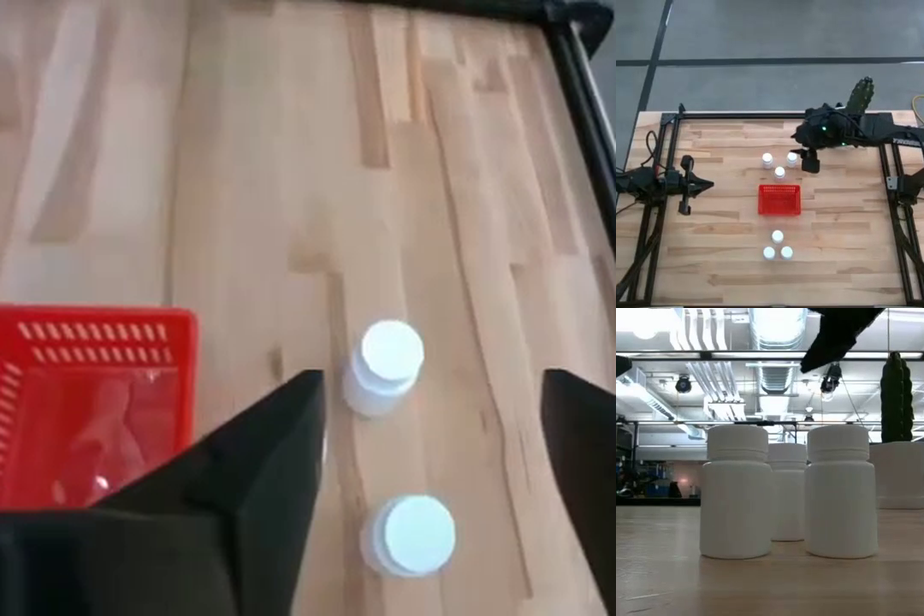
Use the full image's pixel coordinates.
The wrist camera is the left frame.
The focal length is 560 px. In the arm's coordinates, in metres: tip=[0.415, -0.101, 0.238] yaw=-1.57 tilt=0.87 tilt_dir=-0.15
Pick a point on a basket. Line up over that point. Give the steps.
Basket: at (62, 403)
Going straight down, the gripper lands at: (336, 536)
Gap right in the image ≈ -0.166 m
Gap up in the image ≈ 0.067 m
Image right, in the arm's axes = (cos(yaw), sin(yaw)) = (cos(-1.57), sin(-1.57)) = (0.001, -1.000)
Image up, in the arm's axes = (-sin(yaw), cos(yaw)) = (1.000, 0.001)
Move = gap right · image right + gap up · image up = -0.166 · (0.001, -1.000) + 0.067 · (1.000, 0.001) = (0.067, 0.166) m
Target = tip + move = (0.415, -0.101) + (0.067, 0.166) = (0.482, 0.065) m
Distance to move = √(0.067² + 0.166²) = 0.179 m
Lined up already (within 0.02 m)? 0.179 ≥ 0.02, so no
